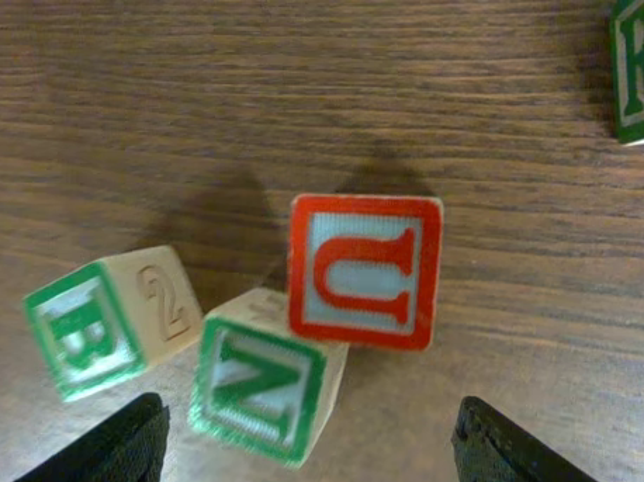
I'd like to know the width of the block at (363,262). About 3.0 centimetres.
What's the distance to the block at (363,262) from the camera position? About 9.0 centimetres.
